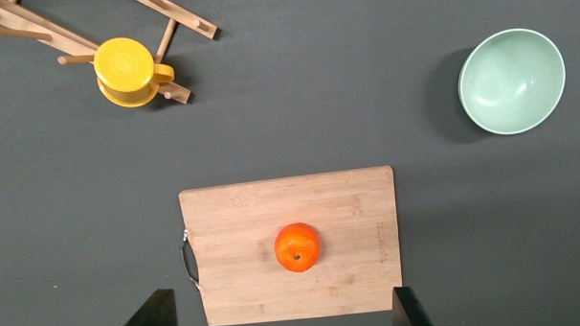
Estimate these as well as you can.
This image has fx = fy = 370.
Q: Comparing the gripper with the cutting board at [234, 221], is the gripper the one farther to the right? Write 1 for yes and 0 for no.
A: 1
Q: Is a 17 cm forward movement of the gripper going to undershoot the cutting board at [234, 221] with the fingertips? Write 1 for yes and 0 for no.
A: 1
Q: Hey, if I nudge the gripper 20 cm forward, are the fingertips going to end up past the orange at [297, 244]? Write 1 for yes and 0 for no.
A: 0
